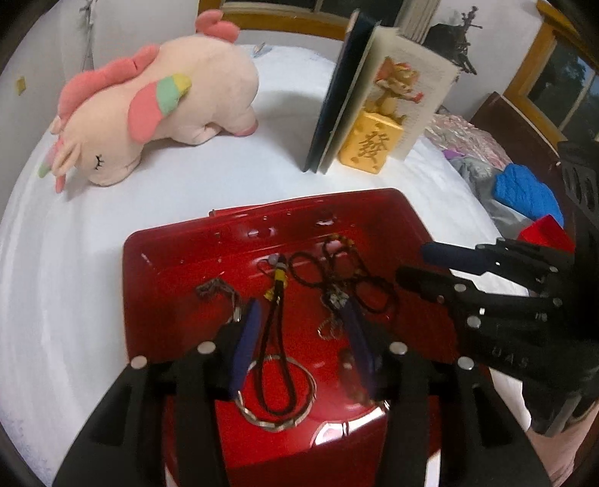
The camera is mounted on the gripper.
- range to the pink plush unicorn at (160, 100) (mm): 173
- closest to lens, the red tray at (156, 257) or the yellow block at (372, 144): red tray
- depth to the open book at (378, 96) (mm): 256
- point (441, 177) distance to camera (mm): 380
- point (338, 145) z-depth (mm): 263
- point (417, 389) z distance from camera (mm): 54
